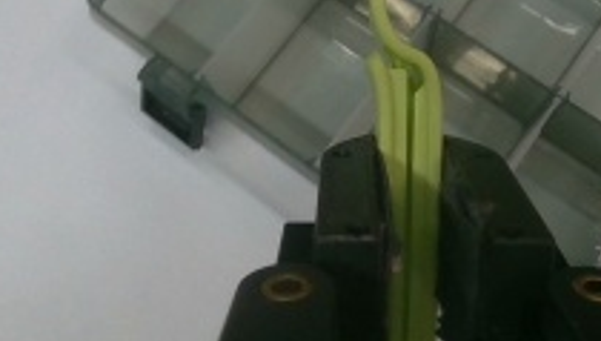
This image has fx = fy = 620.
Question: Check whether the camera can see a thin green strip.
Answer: yes

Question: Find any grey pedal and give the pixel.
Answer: can't see any grey pedal

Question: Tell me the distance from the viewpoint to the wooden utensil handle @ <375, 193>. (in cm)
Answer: no wooden utensil handle in this image

